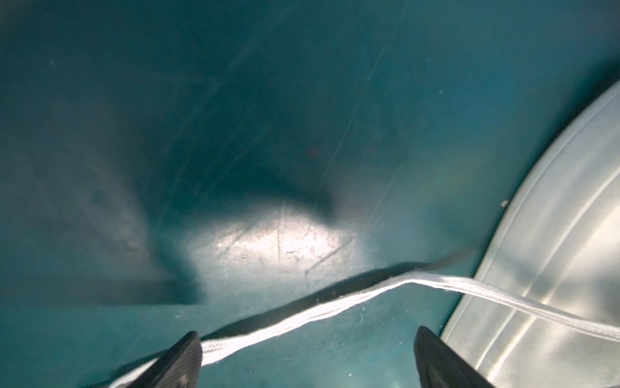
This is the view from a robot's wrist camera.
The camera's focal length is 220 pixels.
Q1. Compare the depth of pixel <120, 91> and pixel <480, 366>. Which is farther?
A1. Pixel <480, 366> is deeper.

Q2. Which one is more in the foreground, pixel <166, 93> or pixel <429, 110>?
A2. Pixel <166, 93> is in front.

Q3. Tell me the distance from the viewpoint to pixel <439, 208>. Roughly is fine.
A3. It's about 13 centimetres away.

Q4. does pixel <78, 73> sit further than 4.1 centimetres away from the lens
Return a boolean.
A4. true

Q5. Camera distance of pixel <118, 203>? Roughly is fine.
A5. Maybe 8 centimetres.

